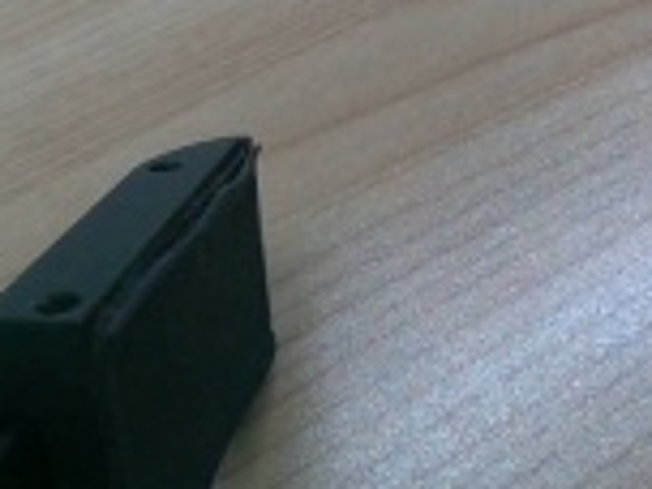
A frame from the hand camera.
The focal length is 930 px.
- Where along the depth axis is point <208, 117>, counting from the camera?
- 0.122 m
- At what distance from the camera does point <636, 298> appear?
- 0.102 m
- If I drew a straight line from point <525, 452> to point <208, 117>, how long would it be?
- 0.057 m
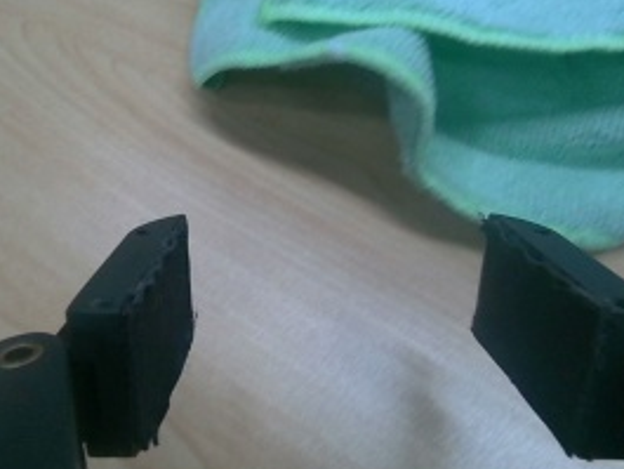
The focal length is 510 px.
- Where along the depth axis is point <1, 321>, counting from the camera?
- 0.154 m
- At what distance from the camera does point <500, 76> appear?
- 0.164 m
- If I drew a straight line from point <488, 451> to point <279, 382>, how long would it be?
- 0.057 m
